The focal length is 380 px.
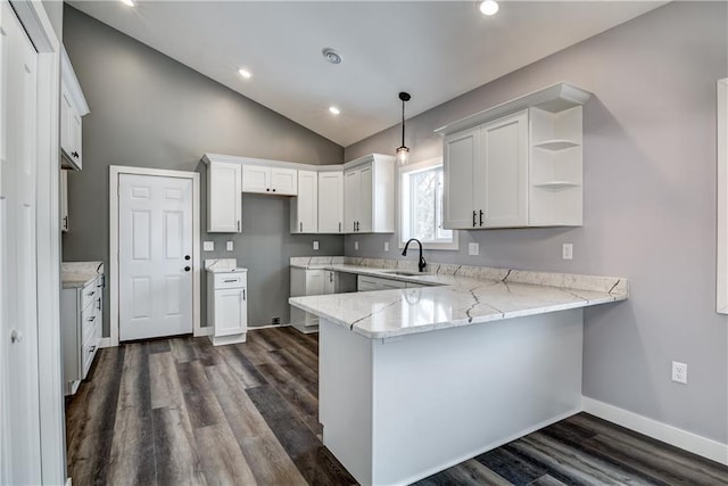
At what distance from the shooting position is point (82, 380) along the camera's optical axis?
3.30 m

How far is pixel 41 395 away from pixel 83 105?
320 cm

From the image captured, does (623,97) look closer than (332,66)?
Yes

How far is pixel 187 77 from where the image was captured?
193 inches

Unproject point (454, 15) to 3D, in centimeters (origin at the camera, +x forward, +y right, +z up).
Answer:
(289, 69, 173)

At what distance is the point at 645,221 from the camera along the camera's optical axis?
246 centimetres

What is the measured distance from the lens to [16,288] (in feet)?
4.75

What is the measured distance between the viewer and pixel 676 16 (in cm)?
231

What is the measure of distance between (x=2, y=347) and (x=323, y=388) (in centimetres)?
150

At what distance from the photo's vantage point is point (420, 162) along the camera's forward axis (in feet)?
14.5

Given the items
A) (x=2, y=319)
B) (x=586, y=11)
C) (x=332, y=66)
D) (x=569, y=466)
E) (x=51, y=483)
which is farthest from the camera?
(x=332, y=66)

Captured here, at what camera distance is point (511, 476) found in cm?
201

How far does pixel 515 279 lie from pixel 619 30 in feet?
6.35

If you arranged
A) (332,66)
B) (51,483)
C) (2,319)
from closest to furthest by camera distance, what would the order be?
(2,319) → (51,483) → (332,66)

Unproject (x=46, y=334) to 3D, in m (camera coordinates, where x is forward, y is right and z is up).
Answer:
(1.66, -1.38, -0.40)

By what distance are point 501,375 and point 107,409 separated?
277 centimetres

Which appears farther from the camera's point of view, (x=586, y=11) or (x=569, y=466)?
(x=586, y=11)

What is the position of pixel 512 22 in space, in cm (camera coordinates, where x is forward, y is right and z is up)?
(280, 110, 163)

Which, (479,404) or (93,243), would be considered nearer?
(479,404)

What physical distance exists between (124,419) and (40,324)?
1331 millimetres

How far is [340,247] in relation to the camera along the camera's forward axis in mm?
6016

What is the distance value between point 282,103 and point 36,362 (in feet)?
14.1

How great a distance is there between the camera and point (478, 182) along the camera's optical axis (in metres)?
3.16
